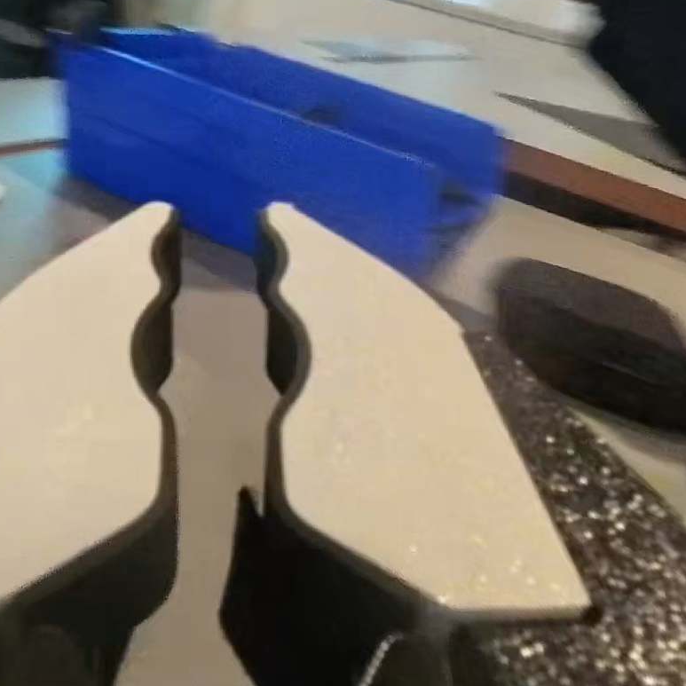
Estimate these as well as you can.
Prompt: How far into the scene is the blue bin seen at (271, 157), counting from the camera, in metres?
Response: Roughly 0.430 m.

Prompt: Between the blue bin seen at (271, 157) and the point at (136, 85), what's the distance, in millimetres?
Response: Roughly 109 mm.

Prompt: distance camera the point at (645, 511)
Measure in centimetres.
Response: Roughly 8.0 cm.

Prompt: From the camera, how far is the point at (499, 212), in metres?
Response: Roughly 0.757 m.

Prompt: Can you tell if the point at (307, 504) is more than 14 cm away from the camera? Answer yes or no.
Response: No.

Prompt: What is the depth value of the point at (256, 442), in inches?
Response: Roughly 12.3 in.

